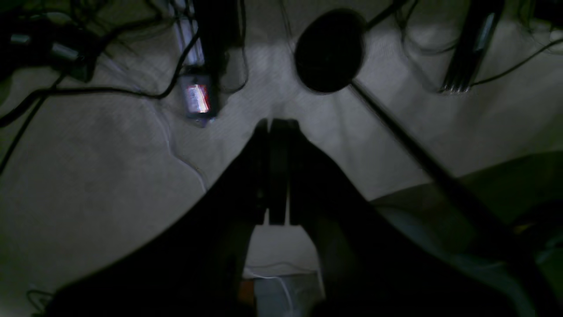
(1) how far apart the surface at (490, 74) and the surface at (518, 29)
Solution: Around 0.058 meters, point to point.
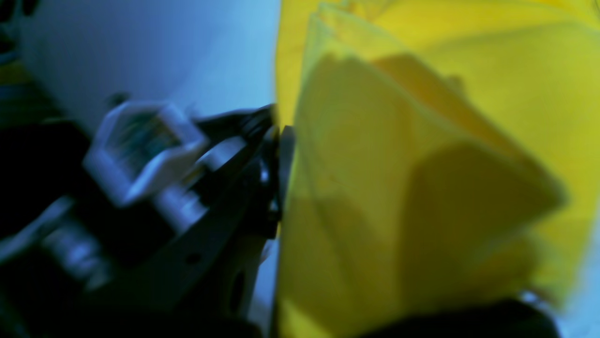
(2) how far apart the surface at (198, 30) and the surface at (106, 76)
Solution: Around 0.192 meters, point to point.
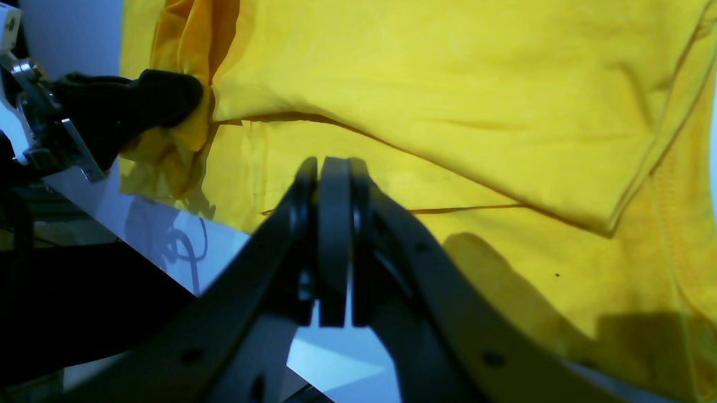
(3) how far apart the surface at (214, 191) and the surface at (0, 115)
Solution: Around 0.153 meters, point to point.
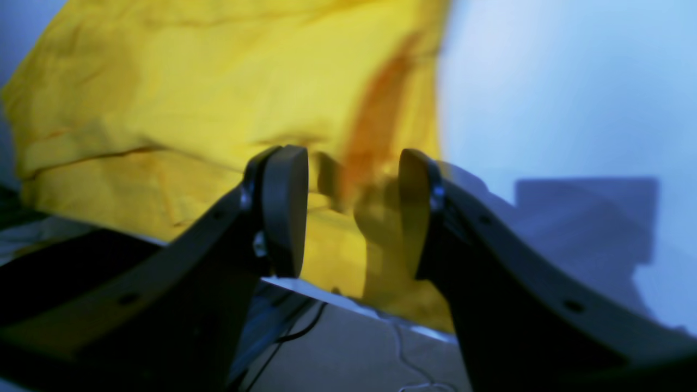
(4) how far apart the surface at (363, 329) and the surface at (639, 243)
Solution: Around 1.174 meters, point to point.
